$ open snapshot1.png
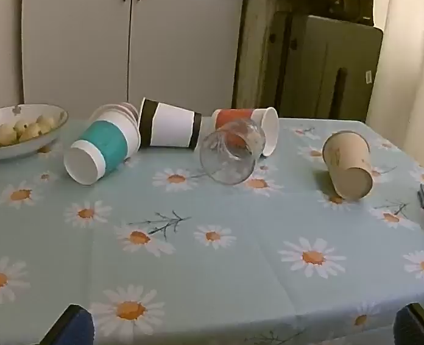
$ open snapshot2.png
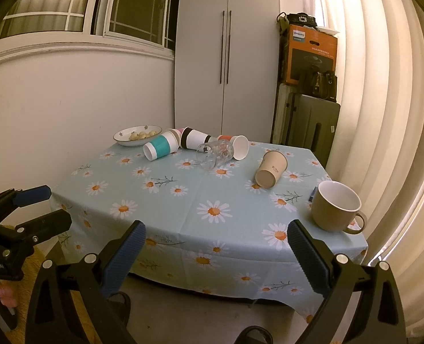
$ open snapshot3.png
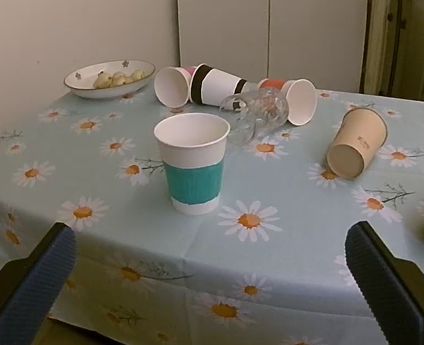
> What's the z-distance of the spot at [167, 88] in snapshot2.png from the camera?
1551 mm
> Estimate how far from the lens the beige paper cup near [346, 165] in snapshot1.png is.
450 mm
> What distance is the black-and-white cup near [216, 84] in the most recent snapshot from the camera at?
561 mm
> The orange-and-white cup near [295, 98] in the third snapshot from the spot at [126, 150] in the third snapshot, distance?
270 mm
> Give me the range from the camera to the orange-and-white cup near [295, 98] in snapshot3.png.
506 mm
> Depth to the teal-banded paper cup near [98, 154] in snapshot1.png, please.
438 mm
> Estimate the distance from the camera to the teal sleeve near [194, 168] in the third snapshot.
319 mm
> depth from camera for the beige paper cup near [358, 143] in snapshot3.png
375 mm
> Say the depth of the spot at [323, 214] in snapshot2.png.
261 mm
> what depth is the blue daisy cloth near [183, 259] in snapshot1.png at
344 mm
